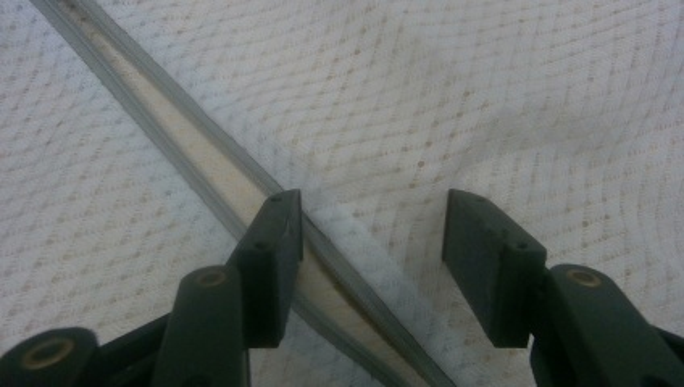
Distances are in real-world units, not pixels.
As the crow flies, pixel (241,168) to pixel (225,234) is 0.020 m.
Between pixel (499,215) and pixel (668,299), the one closer to the camera is pixel (499,215).
Looking through the camera, pixel (400,236) is about 0.096 m away.
Of the pair pixel (262,249) and pixel (241,168), the one farther out is pixel (241,168).
From where the picture was taken, pixel (225,234) is about 0.100 m away.
As the crow flies, pixel (668,299) to pixel (499,215) is 0.085 m.
